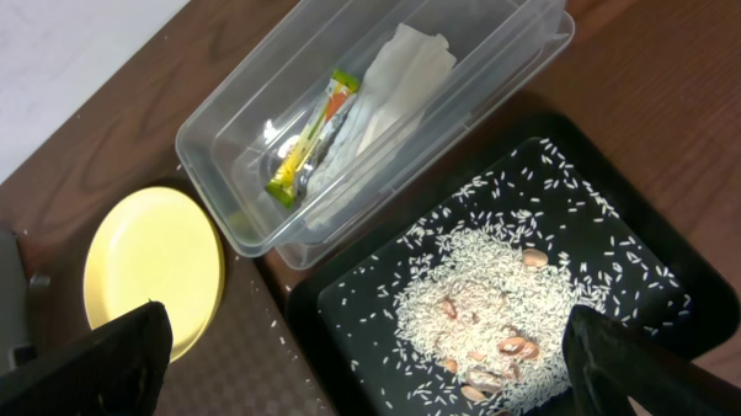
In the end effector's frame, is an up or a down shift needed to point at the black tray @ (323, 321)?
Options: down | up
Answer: down
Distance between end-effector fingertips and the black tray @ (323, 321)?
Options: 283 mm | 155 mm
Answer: 283 mm
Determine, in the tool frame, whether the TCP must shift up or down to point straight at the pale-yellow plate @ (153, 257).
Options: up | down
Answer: down
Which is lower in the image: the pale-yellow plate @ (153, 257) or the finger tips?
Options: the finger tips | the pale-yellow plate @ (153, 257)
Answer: the finger tips
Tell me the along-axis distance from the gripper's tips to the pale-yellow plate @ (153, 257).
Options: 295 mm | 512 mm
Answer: 295 mm
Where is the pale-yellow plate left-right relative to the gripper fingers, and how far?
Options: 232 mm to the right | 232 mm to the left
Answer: 232 mm to the left
